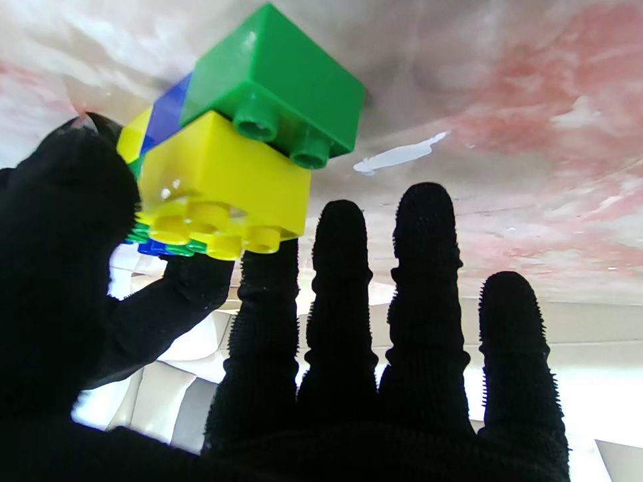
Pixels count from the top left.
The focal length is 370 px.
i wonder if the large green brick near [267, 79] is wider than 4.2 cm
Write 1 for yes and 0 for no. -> 0
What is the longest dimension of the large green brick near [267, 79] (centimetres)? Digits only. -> 4.2
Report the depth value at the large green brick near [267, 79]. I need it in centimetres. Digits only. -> 7.8
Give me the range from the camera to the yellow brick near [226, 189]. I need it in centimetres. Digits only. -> 8.4
